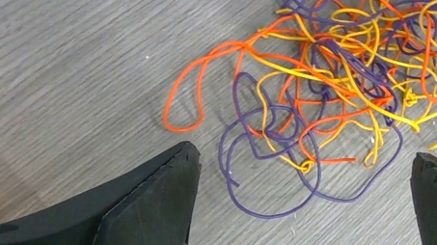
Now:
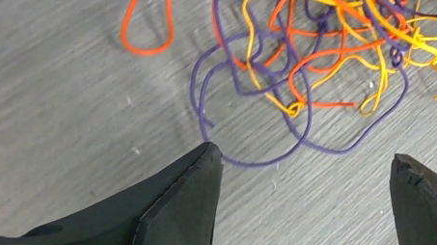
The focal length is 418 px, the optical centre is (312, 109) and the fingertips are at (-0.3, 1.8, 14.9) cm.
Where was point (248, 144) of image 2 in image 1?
[269, 198]
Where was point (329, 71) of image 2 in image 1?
[333, 133]
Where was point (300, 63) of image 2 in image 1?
[308, 128]
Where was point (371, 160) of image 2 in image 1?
[378, 206]
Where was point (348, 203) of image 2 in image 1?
out of view
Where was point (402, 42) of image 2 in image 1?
[395, 103]
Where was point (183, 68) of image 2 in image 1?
[212, 139]
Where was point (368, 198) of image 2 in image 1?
[378, 240]
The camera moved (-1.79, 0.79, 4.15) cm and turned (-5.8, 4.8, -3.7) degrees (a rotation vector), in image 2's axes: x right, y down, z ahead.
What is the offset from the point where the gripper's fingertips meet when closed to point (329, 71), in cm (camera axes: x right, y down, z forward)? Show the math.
Match in image 1: (333, 133)
Lens distortion: small
With the camera's turn undone = (333, 133) rotated by (5.8, -4.8, 3.7) degrees = (298, 91)
Parallax in x = 298 - 329 = -31 px
Pixels from centre = 298 - 312 = -14 px
Depth = (focal length * move right - pixels from centre * move ahead) / parallax = (418 * (-1.79) - (-14) * 4.15) / (-31) = (-748.22 - (-58.1)) / (-31) = -690.12 / (-31) = 22.3 cm
Right of the camera = (x - centre x) * depth / focal length = (329 - 312) * 22.3 / 418 = 0.9 cm
Down from the camera = (y - centre y) * depth / focal length = (71 - 109) * 22.3 / 418 = -2.0 cm
From the fingertips = (right, down, depth) - fingertips = (0.9, -2.0, 22.3) - (-0.3, 1.8, 14.9) = (1.2, -3.8, 7.4) cm
Between the fingers? no
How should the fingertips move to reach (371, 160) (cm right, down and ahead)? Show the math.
Match in image 1: (378, 206)
Lens distortion: small
With the camera's turn undone = (378, 206) rotated by (5.8, -4.8, 3.7) degrees = (337, 164)
Parallax in x = 337 - 371 = -34 px
Pixels from centre = 337 - 312 = 25 px
Depth = (focal length * move right - pixels from centre * move ahead) / parallax = (418 * (-1.79) - 25 * 4.15) / (-34) = (-748.22 - 103.75) / (-34) = -851.97 / (-34) = 25.1 cm
Right of the camera = (x - centre x) * depth / focal length = (371 - 312) * 25.1 / 418 = 3.5 cm
Down from the camera = (y - centre y) * depth / focal length = (160 - 109) * 25.1 / 418 = 3.1 cm
From the fingertips = (right, down, depth) - fingertips = (3.5, 3.1, 25.1) - (-0.3, 1.8, 14.9) = (3.8, 1.3, 10.2) cm
Between the fingers? no
